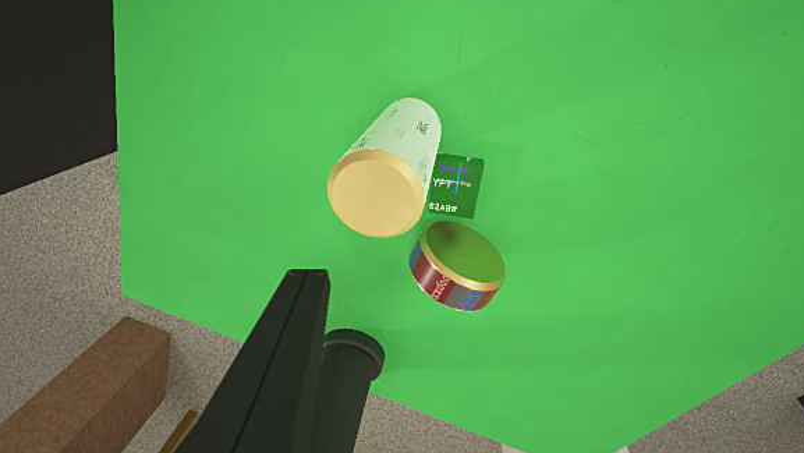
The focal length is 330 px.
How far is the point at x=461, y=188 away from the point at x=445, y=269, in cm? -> 7 cm
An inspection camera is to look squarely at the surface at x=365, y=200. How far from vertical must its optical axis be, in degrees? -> 0 degrees
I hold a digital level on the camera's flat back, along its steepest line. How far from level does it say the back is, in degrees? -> 34 degrees
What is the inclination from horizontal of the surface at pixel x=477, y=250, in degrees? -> 90 degrees
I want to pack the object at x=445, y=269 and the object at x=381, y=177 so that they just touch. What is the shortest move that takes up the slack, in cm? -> 6 cm
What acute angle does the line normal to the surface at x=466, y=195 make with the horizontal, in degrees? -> 90 degrees
